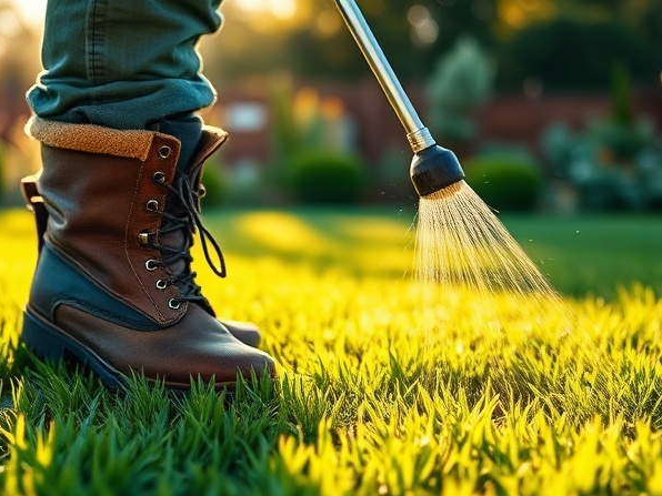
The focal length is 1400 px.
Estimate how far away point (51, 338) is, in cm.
177.6
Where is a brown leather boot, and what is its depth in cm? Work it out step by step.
Position in the image: (127, 260)
Opposite edges: (78, 124), (176, 386)
Span in pixels = √((176 − 78)² + (386 − 124)²) = 280 px
Physical span ≈ 34.1 cm
Depth = focal length × physical span ÷ span in pixels = 1400 × 34.1 ÷ 280 = 170.5 cm
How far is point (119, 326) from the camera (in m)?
1.694
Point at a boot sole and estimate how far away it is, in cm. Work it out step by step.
Position in the image: (81, 354)
Opposite edges: (21, 332), (223, 390)
Span in pixels = √((223 − 21)² + (390 − 332)²) = 210 px
Physical span ≈ 26.5 cm
Depth = focal length × physical span ÷ span in pixels = 1400 × 26.5 ÷ 210 = 176.7 cm
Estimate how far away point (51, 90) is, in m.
1.719
